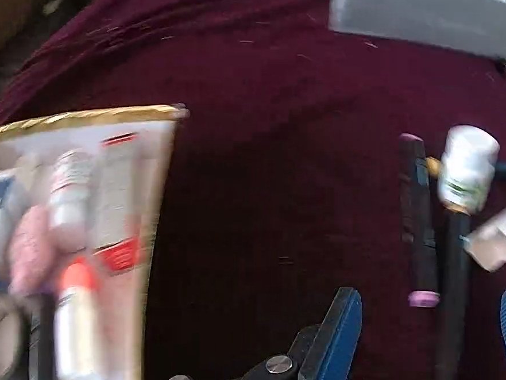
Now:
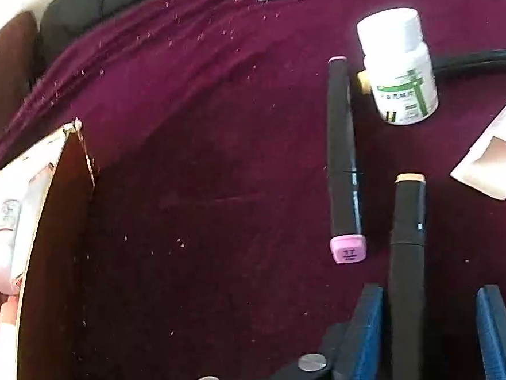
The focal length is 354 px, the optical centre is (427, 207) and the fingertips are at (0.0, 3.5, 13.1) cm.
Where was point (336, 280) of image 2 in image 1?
[409, 320]
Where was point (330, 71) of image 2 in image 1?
[412, 149]
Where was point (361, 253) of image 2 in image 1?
[433, 303]
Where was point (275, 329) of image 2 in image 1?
[369, 351]
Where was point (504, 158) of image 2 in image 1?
[499, 245]
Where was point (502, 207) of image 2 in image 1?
[488, 276]
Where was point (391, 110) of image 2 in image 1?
[454, 202]
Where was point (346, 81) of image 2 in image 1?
[424, 165]
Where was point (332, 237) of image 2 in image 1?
[416, 290]
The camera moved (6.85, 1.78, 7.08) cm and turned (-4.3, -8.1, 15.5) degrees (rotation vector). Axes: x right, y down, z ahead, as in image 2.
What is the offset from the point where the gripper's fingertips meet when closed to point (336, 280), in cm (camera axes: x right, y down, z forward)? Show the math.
Same point in image 1: (409, 320)
Lens distortion: small
Corrected for the turn = (409, 320) rotated by (4.3, 8.1, -15.5) degrees = (485, 286)
Shift in x = 485 - 336 = 149 px
Pixels from centre = 485 - 427 = 58 px
Depth = (focal length * move right - pixels from centre * move ahead) / shift = (354 * 6.85 - 58 * 7.08) / 149 = (2424.9 - 410.64) / 149 = 2014.26 / 149 = 13.5 cm
Right of the camera: about -3.6 cm
Down from the camera: about 2.9 cm
From the fingertips = (right, down, depth) - fingertips = (-3.6, 2.9, 13.5) - (0.0, 3.5, 13.1) = (-3.6, -0.6, 0.4) cm
Between the fingers? maybe
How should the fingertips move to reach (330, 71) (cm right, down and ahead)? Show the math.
Same point in image 1: (412, 149)
Lens distortion: large, but it has little effect on this depth
Corrected for the turn = (412, 149) rotated by (4.3, 8.1, -15.5) degrees = (443, 121)
Shift in x = 443 - 330 = 113 px
Pixels from centre = 443 - 427 = 16 px
Depth = (focal length * move right - pixels from centre * move ahead) / shift = (354 * 6.85 - 16 * 7.08) / 113 = (2424.9 - 113.28) / 113 = 2311.62 / 113 = 20.5 cm
Right of the camera: about -6.1 cm
Down from the camera: about -8.5 cm
From the fingertips = (right, down, depth) - fingertips = (-6.1, -8.5, 20.5) - (0.0, 3.5, 13.1) = (-6.1, -12.0, 7.4) cm
Between the fingers? no
